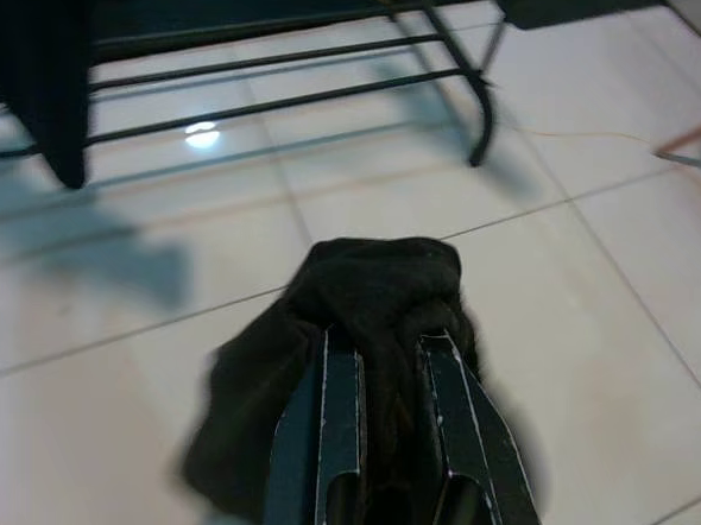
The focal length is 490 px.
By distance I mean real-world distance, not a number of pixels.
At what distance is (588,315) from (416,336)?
0.93m

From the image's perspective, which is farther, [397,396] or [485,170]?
[485,170]

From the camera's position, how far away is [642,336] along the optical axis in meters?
0.90

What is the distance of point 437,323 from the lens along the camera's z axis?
9.4 centimetres

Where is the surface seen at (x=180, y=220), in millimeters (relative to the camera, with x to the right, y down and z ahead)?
(-316, -78, 891)

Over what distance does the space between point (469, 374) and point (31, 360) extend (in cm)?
87.8

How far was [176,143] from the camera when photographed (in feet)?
3.14

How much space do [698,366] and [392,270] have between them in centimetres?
103.2

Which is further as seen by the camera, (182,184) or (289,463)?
(182,184)

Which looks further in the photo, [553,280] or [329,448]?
[553,280]

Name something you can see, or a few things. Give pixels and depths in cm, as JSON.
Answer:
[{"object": "black garment", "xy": [377, 301], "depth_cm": 9.2}]

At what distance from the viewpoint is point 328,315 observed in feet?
0.32

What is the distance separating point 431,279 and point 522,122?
111.9cm

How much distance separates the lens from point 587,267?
0.95 m

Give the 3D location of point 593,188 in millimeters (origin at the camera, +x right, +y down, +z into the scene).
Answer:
(528, -161, 1041)

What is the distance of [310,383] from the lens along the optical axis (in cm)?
7.8

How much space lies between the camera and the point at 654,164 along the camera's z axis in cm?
110.4

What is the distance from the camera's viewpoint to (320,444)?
6.8 cm
